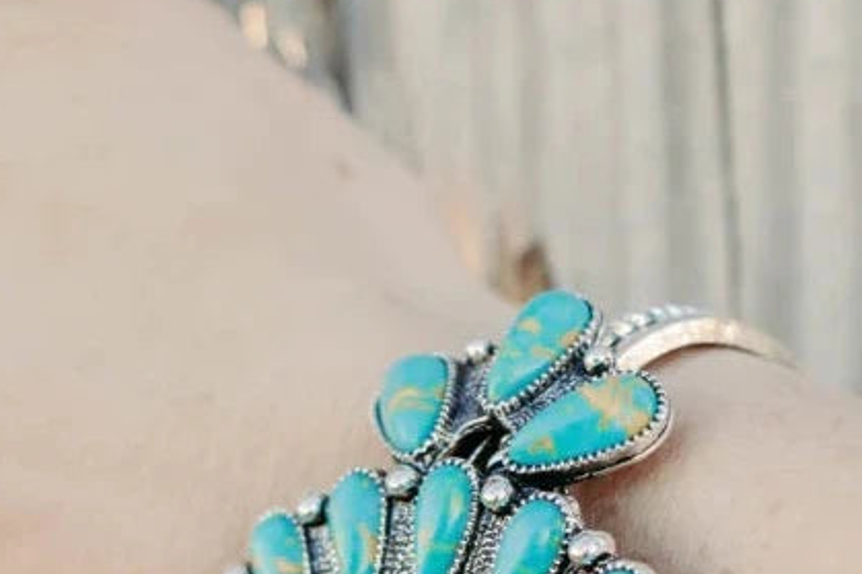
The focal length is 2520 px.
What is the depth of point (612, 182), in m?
0.296
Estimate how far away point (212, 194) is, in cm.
27.2
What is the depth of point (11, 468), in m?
0.272
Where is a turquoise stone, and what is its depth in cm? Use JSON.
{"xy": [585, 422], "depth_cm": 23.0}
